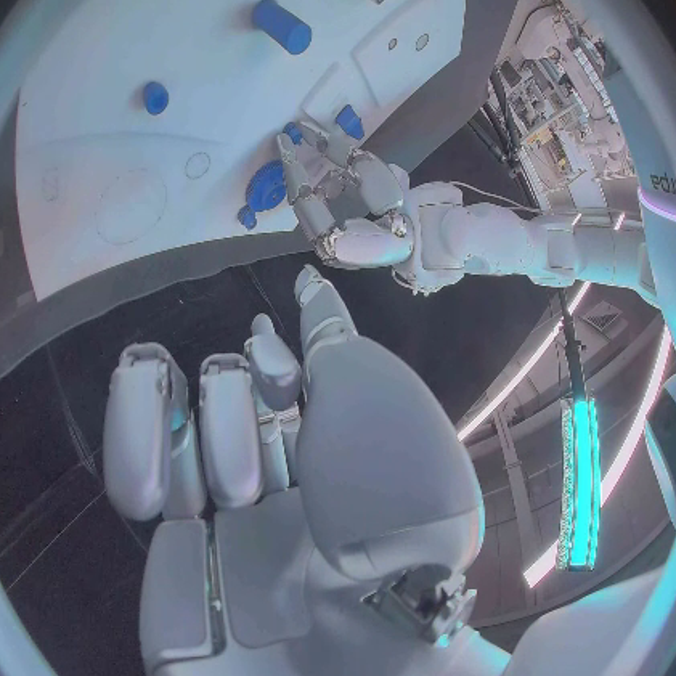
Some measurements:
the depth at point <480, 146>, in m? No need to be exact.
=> The camera is 0.53 m from point <480, 146>.
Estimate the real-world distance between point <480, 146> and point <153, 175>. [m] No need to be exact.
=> Around 0.85 m.
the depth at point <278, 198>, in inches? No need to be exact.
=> Maybe 10 in.
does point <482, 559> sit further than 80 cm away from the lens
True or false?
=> True.
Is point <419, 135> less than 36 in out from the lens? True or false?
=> True.
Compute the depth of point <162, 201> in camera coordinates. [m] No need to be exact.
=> It's 0.14 m away.
